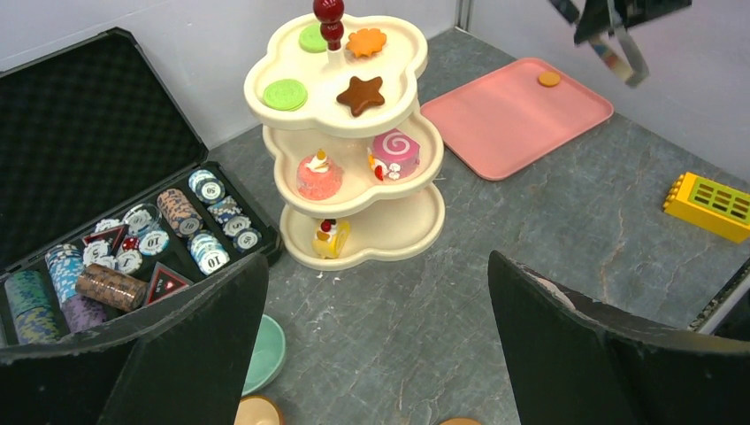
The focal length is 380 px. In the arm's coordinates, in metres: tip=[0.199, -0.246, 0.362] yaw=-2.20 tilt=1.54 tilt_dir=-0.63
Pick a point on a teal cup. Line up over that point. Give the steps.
Teal cup: at (265, 352)
Where the gripper would land: (398, 422)
Error right in the picture ≈ -0.160 m
Error up in the picture ≈ 0.077 m
Picture right, in the arm's axes = (cos(yaw), sin(yaw)) = (cos(-2.20), sin(-2.20)) = (-0.589, -0.808)
Picture up, in the arm's axes = (-sin(yaw), cos(yaw)) = (0.808, -0.589)
Move = error right × picture right + error up × picture up = -0.160 × (-0.589, -0.808) + 0.077 × (0.808, -0.589) = (0.156, 0.084) m
Goal = tip + move = (0.199, -0.246) + (0.156, 0.084) = (0.355, -0.162) m
Length of the move = √(0.156² + 0.084²) = 0.177 m
Lined up before moving (within 0.02 m)? 0.177 ≥ 0.02, so no
